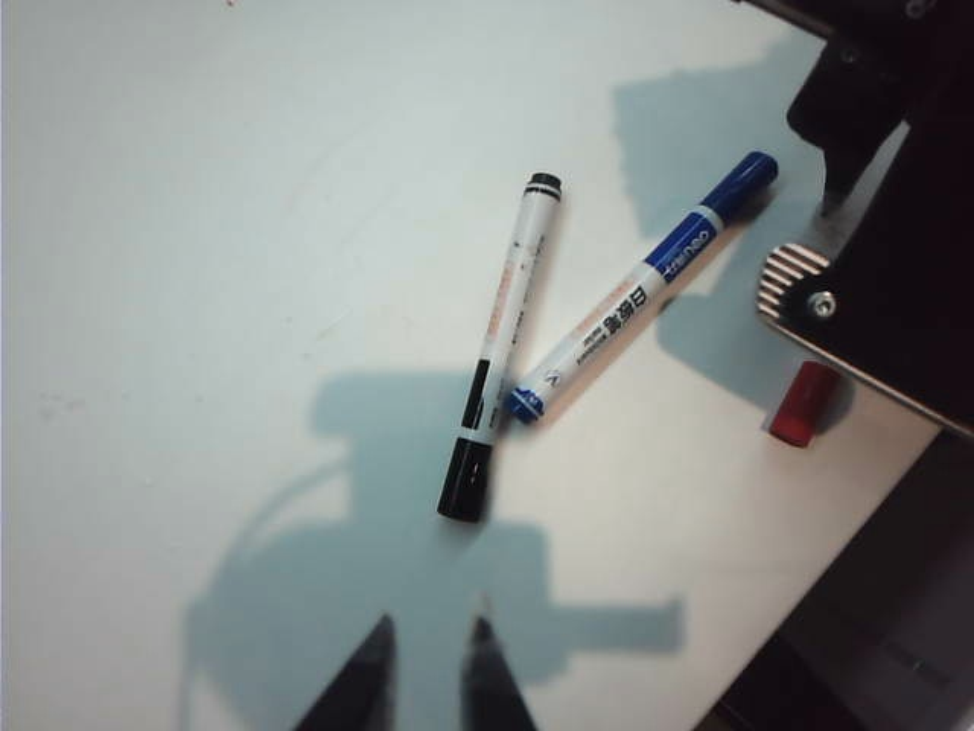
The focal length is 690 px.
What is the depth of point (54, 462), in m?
0.30
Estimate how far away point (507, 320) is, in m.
0.28
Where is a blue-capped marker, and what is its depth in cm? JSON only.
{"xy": [755, 171], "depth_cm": 27.7}
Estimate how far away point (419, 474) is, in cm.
28.7
